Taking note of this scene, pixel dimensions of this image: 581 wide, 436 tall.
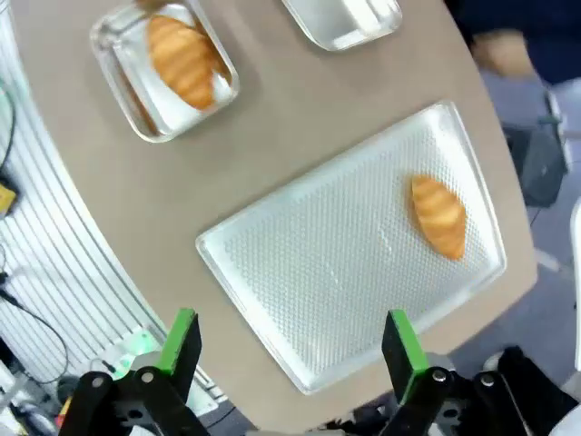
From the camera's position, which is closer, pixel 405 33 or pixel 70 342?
pixel 405 33

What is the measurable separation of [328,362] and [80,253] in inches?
19.29

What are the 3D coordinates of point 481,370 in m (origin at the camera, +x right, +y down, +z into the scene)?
(1.205, 0.922, 1.697)

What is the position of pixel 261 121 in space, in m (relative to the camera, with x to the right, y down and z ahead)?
(-0.037, -0.129, 0.397)

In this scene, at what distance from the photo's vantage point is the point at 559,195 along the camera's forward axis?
4.887ft

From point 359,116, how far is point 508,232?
332 mm

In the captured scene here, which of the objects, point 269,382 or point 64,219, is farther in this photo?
point 64,219

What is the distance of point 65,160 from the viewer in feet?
1.22

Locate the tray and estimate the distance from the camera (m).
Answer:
(345, 254), 0.447 m

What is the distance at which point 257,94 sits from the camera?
0.39m

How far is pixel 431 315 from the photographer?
486 millimetres

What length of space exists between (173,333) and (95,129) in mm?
375

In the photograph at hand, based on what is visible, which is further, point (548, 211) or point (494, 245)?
point (548, 211)

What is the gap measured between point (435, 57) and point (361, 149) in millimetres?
184

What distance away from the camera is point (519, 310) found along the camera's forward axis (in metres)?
1.64

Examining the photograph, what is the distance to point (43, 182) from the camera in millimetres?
496

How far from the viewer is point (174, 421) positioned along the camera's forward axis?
2.76 inches

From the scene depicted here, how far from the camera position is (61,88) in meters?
0.35
